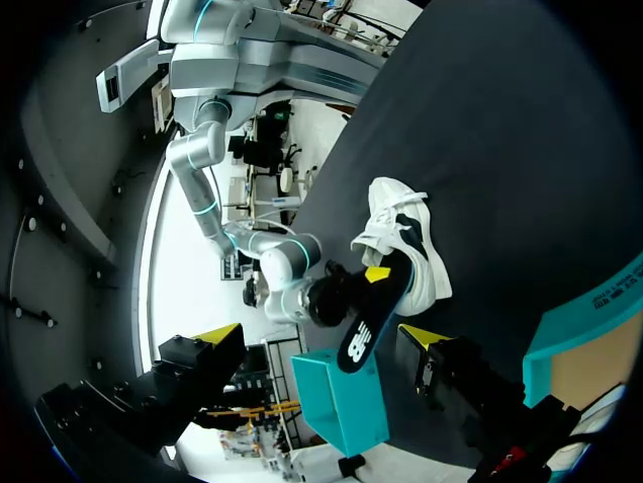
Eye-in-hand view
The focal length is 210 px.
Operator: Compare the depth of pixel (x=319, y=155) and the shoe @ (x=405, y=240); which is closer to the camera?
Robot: The shoe @ (x=405, y=240)
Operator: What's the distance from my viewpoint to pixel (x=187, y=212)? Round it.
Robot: 329 cm
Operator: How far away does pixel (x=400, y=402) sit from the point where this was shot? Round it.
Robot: 39 cm
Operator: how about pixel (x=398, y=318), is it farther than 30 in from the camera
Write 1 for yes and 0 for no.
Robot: 0
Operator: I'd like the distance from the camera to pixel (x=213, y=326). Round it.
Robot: 272 cm
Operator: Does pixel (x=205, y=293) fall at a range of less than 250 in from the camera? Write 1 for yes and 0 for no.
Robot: 1
